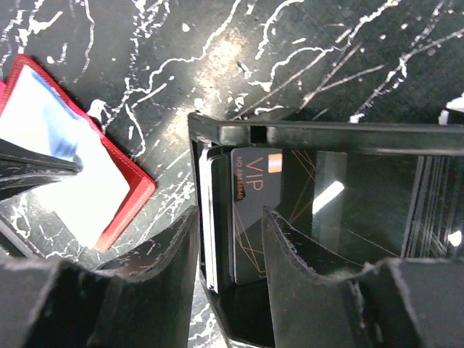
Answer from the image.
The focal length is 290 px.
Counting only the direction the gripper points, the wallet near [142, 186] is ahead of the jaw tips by 2.5in.
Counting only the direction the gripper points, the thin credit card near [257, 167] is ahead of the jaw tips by 1.0in.
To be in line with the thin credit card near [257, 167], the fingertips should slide 0.6in to the right.
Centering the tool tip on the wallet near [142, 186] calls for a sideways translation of 2.9in to the left.
